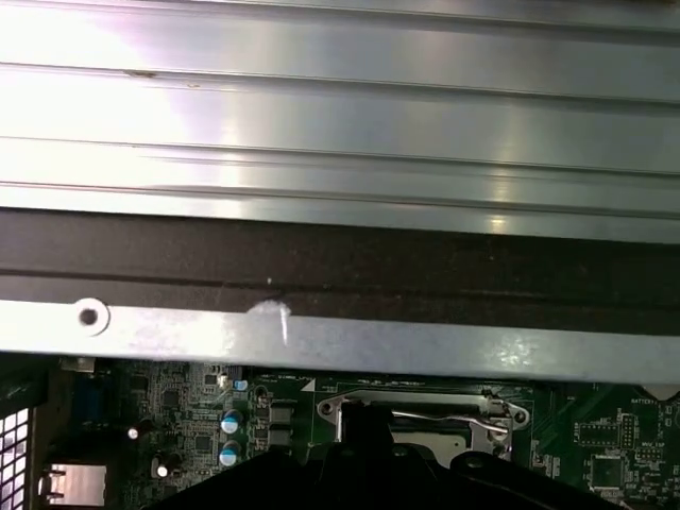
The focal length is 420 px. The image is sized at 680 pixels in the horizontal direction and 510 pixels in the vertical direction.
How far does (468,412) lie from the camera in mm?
200

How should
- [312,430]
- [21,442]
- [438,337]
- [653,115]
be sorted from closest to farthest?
[438,337] < [21,442] < [312,430] < [653,115]

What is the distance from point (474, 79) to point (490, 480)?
7.75 inches

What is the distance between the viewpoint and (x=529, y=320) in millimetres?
54

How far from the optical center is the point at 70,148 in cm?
22.4

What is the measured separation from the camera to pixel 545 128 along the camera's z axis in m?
0.223

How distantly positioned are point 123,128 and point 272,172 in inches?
3.22

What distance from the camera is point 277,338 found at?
0.054 meters

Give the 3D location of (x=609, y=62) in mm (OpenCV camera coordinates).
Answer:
(143, -105, 220)

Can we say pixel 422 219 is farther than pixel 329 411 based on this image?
Yes

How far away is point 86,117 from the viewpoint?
0.718 ft

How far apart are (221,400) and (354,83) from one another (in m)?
0.175

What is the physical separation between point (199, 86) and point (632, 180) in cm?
23.8

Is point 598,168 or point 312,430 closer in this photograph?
point 312,430

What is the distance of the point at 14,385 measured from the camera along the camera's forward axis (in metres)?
0.131

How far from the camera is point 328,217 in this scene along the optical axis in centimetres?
23.3

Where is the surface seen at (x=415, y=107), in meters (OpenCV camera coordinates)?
(0.040, -0.082, 0.223)

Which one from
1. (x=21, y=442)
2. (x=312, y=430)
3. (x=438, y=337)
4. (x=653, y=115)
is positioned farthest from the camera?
(x=653, y=115)

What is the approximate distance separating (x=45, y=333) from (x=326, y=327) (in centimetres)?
3.6

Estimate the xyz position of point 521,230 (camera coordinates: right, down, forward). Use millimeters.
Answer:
(99, -17, 230)

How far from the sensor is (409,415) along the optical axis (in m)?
0.199

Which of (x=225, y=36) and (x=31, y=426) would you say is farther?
(x=225, y=36)

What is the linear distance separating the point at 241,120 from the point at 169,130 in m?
0.039
